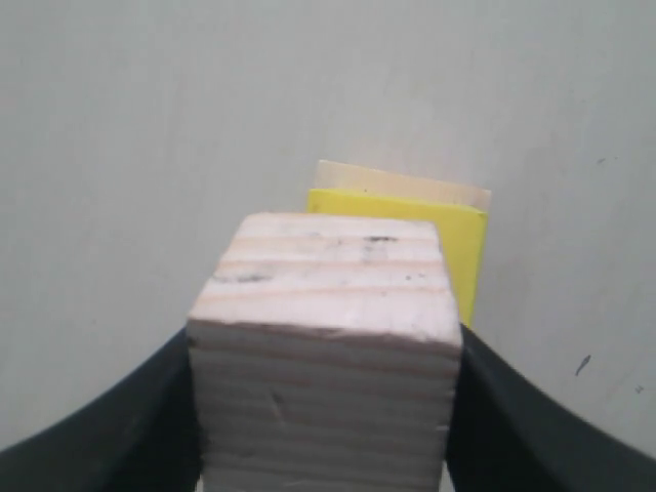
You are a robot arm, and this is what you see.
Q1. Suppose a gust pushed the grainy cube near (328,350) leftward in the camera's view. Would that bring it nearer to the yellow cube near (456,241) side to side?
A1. No.

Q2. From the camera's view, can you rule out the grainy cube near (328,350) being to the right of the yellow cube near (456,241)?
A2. Yes.

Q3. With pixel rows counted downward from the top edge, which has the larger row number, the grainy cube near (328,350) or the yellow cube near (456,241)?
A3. The grainy cube.

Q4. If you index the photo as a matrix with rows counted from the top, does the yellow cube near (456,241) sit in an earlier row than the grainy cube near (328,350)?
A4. Yes.

